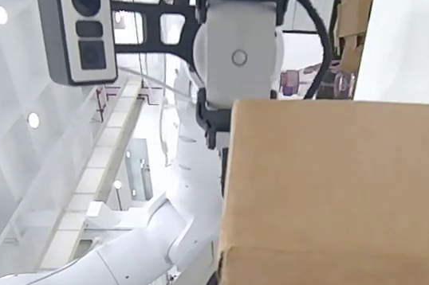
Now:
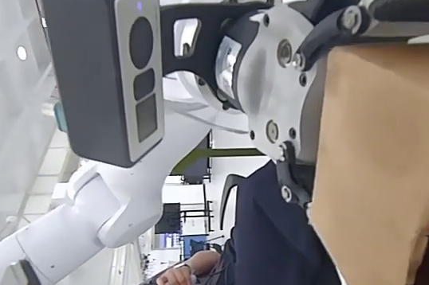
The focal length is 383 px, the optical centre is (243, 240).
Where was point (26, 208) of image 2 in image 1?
[61, 224]
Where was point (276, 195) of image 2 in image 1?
hidden
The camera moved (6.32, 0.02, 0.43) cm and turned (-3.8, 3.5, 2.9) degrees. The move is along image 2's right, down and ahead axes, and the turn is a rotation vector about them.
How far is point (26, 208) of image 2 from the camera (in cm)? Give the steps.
Match in image 1: (61, 224)
Lens distortion: small
Without the rotation = (61, 224) rotated by (3.8, -3.5, -2.9) degrees = (29, 208)
Disparity in x = 29 - 26 = 3 px, too small to triangulate
Estimated depth ~ 579.1 cm
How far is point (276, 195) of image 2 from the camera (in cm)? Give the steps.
Match in image 1: hidden, so can't triangulate
Estimated depth ~ 72.6 cm
